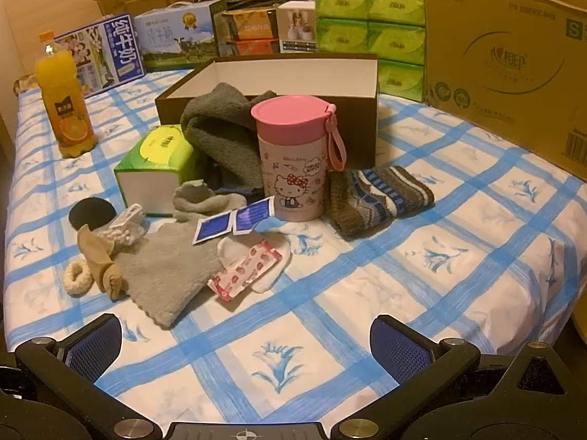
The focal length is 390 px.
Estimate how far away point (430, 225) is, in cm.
43.4
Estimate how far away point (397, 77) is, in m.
0.731
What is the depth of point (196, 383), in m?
0.322
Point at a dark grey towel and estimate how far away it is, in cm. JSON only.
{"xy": [216, 121], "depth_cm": 50.3}
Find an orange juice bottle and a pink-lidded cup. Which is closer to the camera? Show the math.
Orange juice bottle: at (62, 96), depth ≈ 67.8 cm
Pink-lidded cup: at (299, 140), depth ≈ 41.6 cm
Compare the depths: 41.6 < 67.8
Closer to the camera: pink-lidded cup
